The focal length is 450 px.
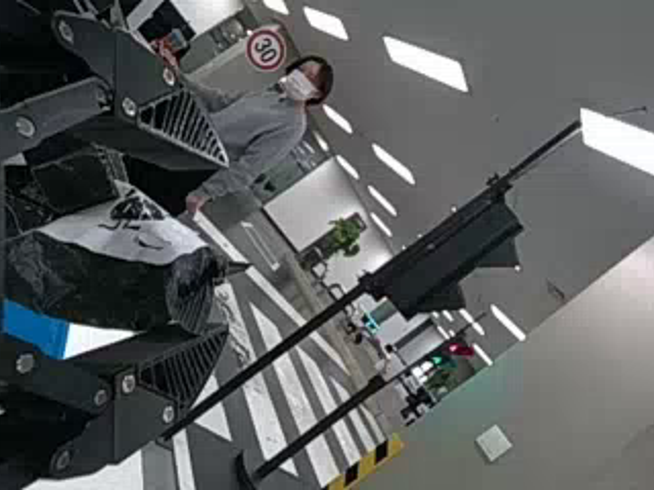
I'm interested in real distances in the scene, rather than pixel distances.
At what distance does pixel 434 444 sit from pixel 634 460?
92.5 centimetres

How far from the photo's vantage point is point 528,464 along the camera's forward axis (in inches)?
74.69

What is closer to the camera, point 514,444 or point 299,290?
point 514,444

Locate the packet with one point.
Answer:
[88, 280]

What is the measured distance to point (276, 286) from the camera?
755.0 cm

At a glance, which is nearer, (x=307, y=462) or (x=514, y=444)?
(x=514, y=444)

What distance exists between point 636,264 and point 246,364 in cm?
285.5

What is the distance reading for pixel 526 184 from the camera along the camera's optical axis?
3.667 meters

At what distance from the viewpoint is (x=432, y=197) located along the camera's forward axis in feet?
22.380

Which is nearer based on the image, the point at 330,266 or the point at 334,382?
the point at 334,382

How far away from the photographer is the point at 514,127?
11.089 ft

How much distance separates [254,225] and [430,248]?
7.786 meters

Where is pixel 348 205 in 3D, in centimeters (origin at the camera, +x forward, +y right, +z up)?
(1117.7, 56.8, 100.4)

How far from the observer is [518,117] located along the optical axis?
3.219 m

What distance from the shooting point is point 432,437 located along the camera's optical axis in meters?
2.196

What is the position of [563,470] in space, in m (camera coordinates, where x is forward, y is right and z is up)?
(1.811, 1.019, -0.979)

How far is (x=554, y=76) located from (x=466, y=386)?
6.289ft

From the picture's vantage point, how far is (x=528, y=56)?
8.781ft
